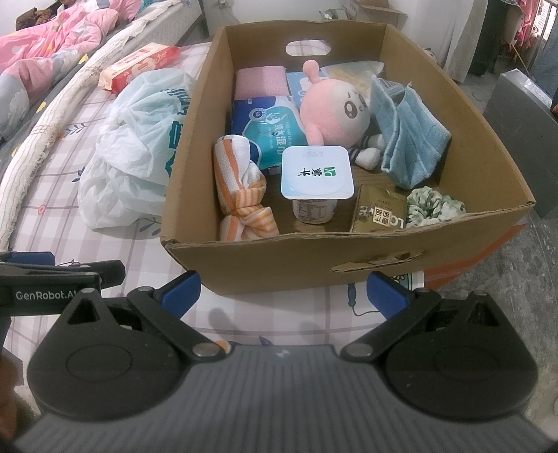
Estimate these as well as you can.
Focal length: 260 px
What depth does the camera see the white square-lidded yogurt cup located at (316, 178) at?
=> 23.4 centimeters.
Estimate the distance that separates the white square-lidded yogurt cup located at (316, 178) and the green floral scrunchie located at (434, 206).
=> Best guess: 13.9 centimeters.
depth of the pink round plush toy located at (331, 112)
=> Somewhere near 27.5 centimeters.
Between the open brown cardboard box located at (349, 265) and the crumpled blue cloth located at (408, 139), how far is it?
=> Close to 18.6 centimeters.
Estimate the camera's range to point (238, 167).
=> Its depth is about 24.2 centimeters.
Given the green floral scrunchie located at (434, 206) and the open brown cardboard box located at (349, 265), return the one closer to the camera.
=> the open brown cardboard box
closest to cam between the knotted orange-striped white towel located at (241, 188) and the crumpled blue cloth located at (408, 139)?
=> Going with the knotted orange-striped white towel.
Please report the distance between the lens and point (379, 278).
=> Estimated at 11.4 centimeters.
